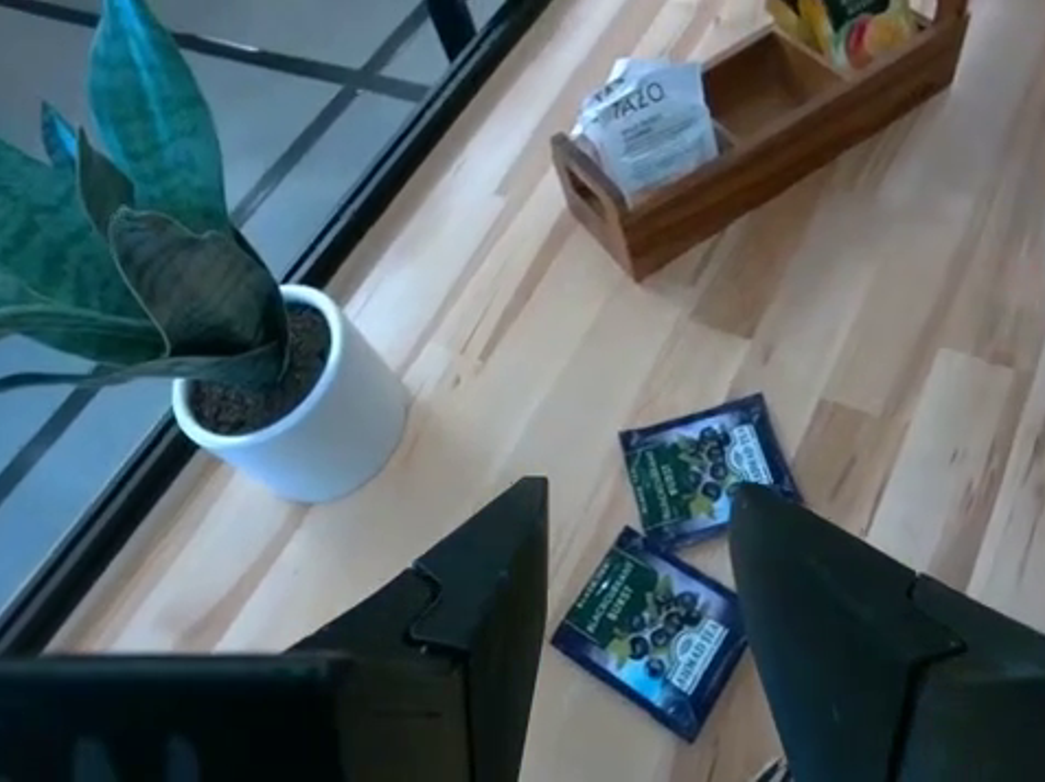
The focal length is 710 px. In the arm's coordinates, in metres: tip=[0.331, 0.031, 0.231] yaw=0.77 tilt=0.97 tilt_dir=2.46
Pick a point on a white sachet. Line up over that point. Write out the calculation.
White sachet: pixel (645, 125)
Spot straight below the gripper: (709, 748)
Error right in the image ≈ -0.002 m
Error up in the image ≈ 0.293 m
Image right, in the arm's axes = (cos(yaw), sin(yaw)) = (cos(0.77), sin(0.77)) = (0.718, 0.696)
Image up, in the arm's axes = (-sin(yaw), cos(yaw)) = (-0.696, 0.718)
Move = error right · image right + error up · image up = -0.002 · (0.718, 0.696) + 0.293 · (-0.696, 0.718) = (-0.205, 0.209) m
New position = tip + move = (0.331, 0.031) + (-0.205, 0.209) = (0.126, 0.240) m
Length of the move = √((-0.205)² + 0.209²) = 0.293 m
Already lined up (within 0.02 m)? 0.293 ≥ 0.02, so no
